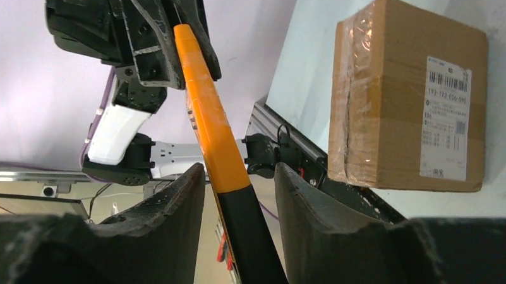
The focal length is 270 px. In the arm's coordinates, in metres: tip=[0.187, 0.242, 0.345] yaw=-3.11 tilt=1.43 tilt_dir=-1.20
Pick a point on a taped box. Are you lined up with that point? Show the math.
Taped box: pixel (409, 110)
Spot straight below the gripper: right of the image
Gap right in the image ≈ -0.034 m
Gap up in the image ≈ 0.079 m
Image right, in the arm's axes = (cos(yaw), sin(yaw)) = (cos(-3.11), sin(-3.11)) = (-1.000, -0.032)
Image up, in the arm's axes = (-sin(yaw), cos(yaw)) = (0.032, -1.000)
Move = gap right × image right + gap up × image up = -0.034 × (-1.000, -0.032) + 0.079 × (0.032, -1.000) = (0.037, -0.078) m
Goal = tip + move = (0.187, 0.242) + (0.037, -0.078) = (0.224, 0.164) m
Distance to move = √(0.037² + (-0.078)²) = 0.086 m
Lined up (within 0.02 m)? 0.086 ≥ 0.02, so no
